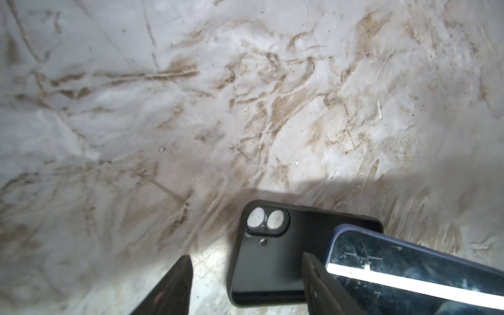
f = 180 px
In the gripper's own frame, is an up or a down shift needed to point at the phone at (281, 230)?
Down.
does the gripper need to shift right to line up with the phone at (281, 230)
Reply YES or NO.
YES
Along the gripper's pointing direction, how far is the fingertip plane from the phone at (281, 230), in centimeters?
Approximately 4.6 cm.
